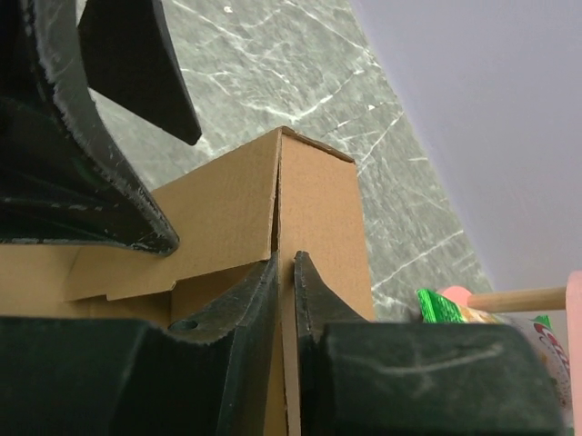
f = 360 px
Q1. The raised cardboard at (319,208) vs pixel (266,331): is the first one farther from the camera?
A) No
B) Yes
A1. B) Yes

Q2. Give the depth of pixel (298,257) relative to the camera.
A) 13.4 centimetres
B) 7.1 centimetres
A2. A) 13.4 centimetres

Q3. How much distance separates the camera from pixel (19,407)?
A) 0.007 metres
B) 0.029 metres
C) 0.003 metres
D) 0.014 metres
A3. B) 0.029 metres

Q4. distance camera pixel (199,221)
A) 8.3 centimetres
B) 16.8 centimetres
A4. B) 16.8 centimetres

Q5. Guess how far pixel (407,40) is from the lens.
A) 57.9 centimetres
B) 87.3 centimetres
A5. A) 57.9 centimetres

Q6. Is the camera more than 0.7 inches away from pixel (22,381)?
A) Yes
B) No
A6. A) Yes

